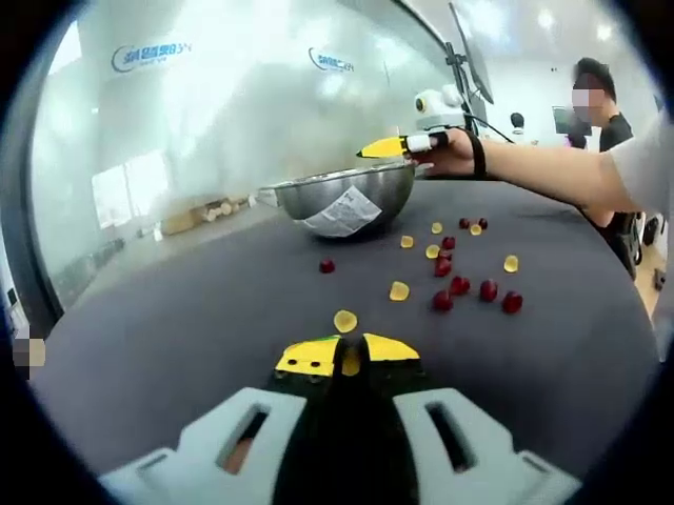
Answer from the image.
Q1. At what distance from the camera does the yellow candy near (350, 361) appear? Report lengths in centimeters. Number only.
A1. 11.3

Q2. If I'm looking through this camera, how far away is point (507, 346)? Report lengths in centimeters. Number only.
A2. 9.5

Q3. From the camera, how far is point (278, 195)? Report lengths in centimeters. Number only.
A3. 27.7

Q4. distance from camera to point (248, 124)? Report lengths in centimeters. Number only.
A4. 51.6

Q5. Which is further into the scene, point (521, 245) or point (506, 197)?
A5. point (506, 197)

